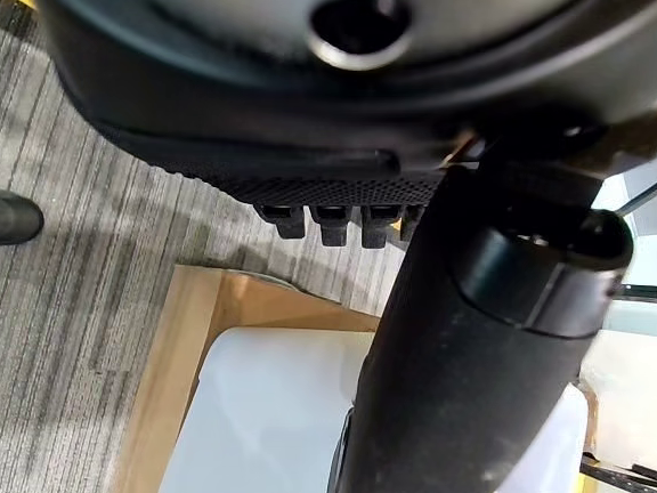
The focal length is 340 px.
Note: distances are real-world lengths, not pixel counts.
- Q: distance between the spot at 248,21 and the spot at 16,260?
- About 0.539 meters.
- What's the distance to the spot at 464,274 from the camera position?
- It's roughly 0.063 meters from the lens.
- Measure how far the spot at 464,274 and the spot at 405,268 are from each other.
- The distance is about 0.017 meters.
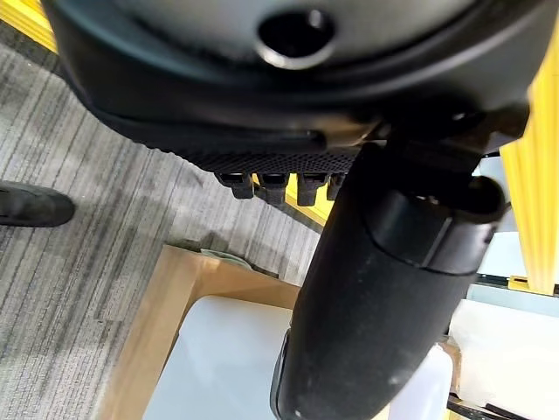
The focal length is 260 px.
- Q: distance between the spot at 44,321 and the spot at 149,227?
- About 0.222 meters.
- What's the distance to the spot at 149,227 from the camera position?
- It's roughly 0.531 meters from the lens.
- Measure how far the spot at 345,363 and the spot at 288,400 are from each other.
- The distance is about 0.034 meters.
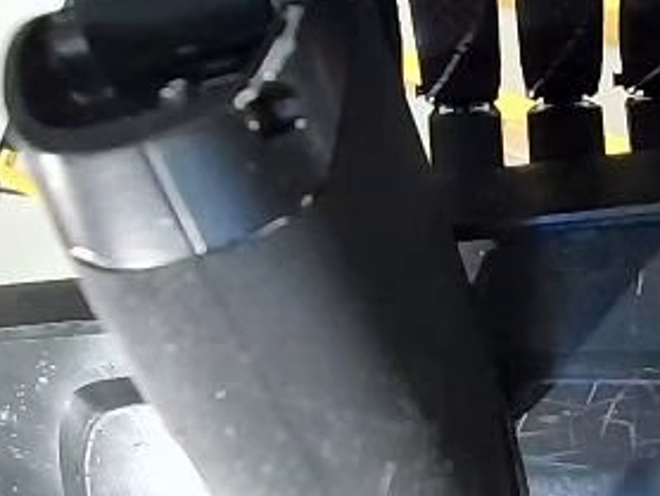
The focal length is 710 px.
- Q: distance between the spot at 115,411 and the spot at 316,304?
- About 0.087 meters.
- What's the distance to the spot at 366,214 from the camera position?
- It's roughly 0.068 meters from the lens.
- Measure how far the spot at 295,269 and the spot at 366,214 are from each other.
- The distance is about 0.009 meters.
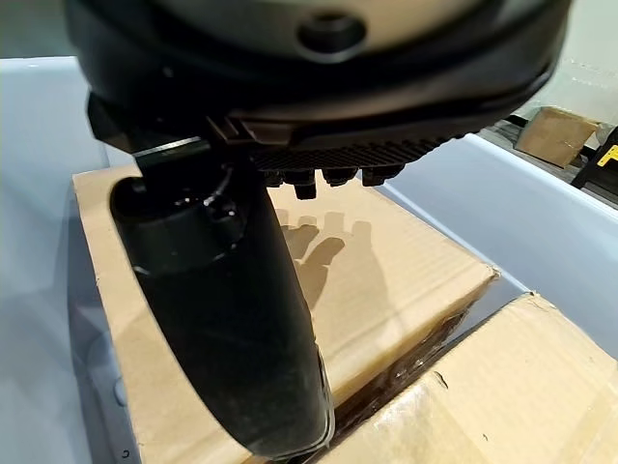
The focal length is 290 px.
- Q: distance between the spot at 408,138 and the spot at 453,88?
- About 0.015 meters.
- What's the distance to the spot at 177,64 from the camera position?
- It's roughly 0.045 meters from the lens.
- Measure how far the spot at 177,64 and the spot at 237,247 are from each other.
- The distance is about 0.034 meters.
